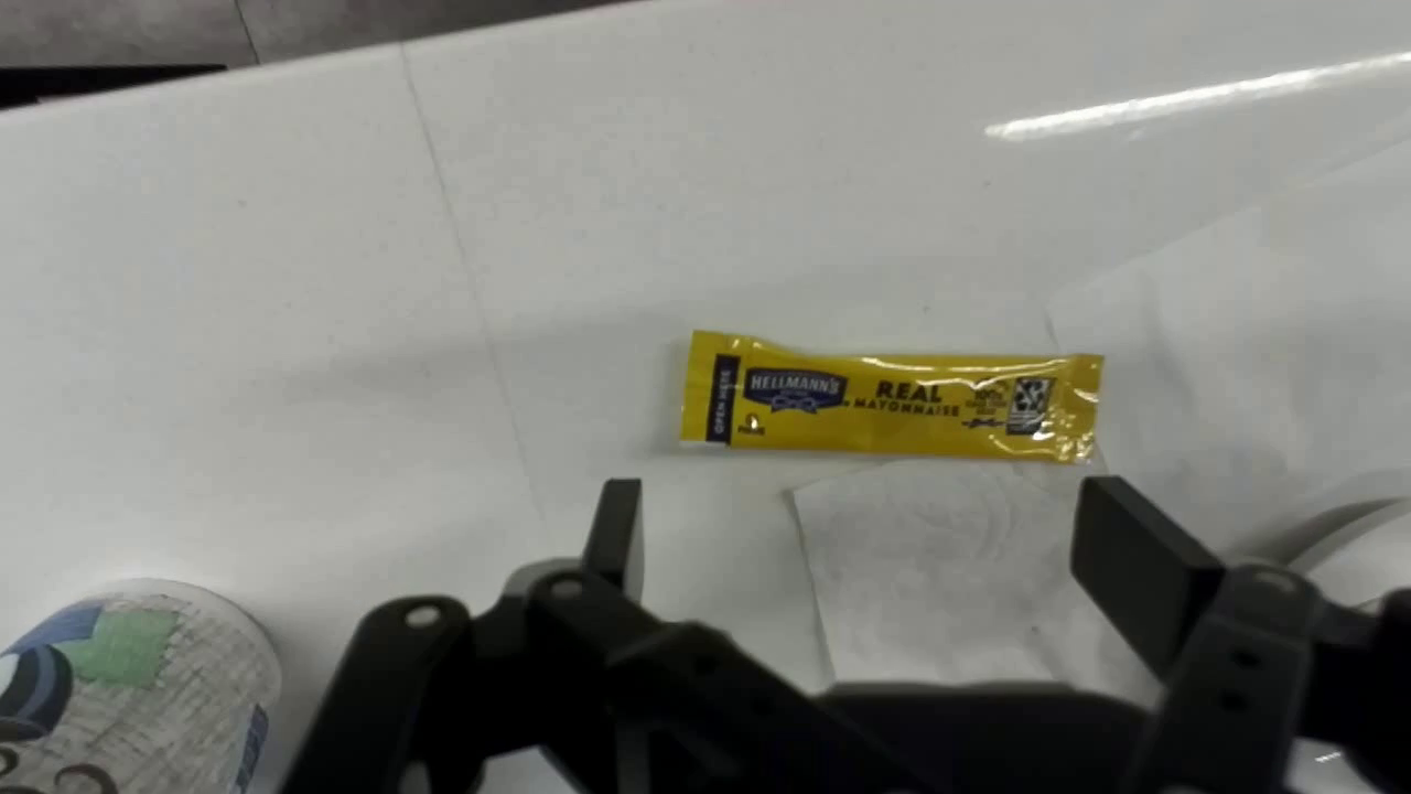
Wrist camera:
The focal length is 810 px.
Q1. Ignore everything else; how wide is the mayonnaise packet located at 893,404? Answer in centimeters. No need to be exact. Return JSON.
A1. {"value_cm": 3}

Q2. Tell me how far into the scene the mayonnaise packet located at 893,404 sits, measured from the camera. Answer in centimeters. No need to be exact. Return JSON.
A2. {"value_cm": 20}

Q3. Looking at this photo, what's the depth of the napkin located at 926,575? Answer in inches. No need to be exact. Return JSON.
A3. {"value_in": 9}

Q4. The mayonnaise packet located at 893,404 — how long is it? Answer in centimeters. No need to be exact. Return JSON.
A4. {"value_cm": 11}

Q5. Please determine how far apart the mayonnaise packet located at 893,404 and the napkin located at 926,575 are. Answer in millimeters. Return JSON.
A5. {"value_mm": 60}

